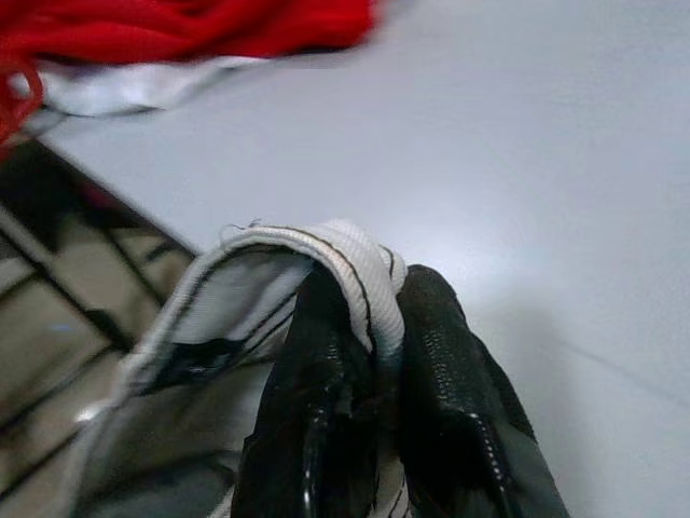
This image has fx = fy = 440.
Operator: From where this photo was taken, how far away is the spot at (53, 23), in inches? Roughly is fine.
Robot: 10 in
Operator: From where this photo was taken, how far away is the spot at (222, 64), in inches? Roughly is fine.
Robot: 11 in
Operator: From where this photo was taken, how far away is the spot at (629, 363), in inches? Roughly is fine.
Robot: 5 in
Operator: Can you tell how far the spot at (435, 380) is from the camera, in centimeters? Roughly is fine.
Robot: 6 cm
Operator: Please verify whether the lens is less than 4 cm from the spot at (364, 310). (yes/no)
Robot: no
